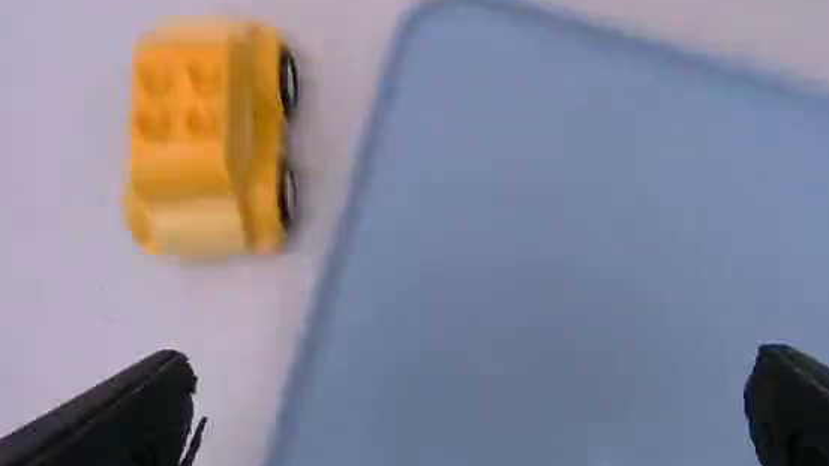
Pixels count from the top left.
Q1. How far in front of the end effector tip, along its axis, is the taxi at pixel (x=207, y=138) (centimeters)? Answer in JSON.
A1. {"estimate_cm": 12.0}

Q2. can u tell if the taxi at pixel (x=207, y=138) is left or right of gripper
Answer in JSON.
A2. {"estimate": "left"}

